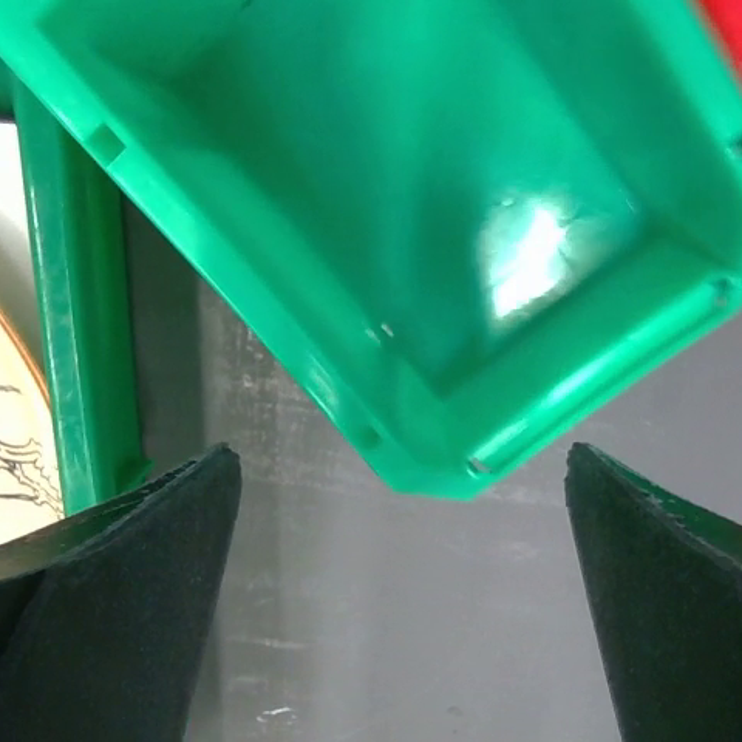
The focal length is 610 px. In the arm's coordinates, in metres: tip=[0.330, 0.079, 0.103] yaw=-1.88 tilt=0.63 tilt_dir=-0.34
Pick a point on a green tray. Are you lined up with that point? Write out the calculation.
Green tray: at (473, 209)
Spot straight below the gripper: (401, 450)
Offset right in the image ≈ 0.026 m
Offset up in the image ≈ 0.061 m
Image right, in the arm's axes = (cos(yaw), sin(yaw)) = (cos(-1.88), sin(-1.88)) = (-0.304, -0.953)
Image up, in the arm's axes = (-sin(yaw), cos(yaw)) = (0.953, -0.304)
Move = offset right · image right + offset up · image up = 0.026 · (-0.304, -0.953) + 0.061 · (0.953, -0.304) = (0.050, -0.043) m
New position = tip + move = (0.330, 0.079) + (0.050, -0.043) = (0.380, 0.036) m
Length of the move = √(0.050² + (-0.043)²) = 0.066 m
Lined up (within 0.02 m)? 0.066 ≥ 0.02, so no
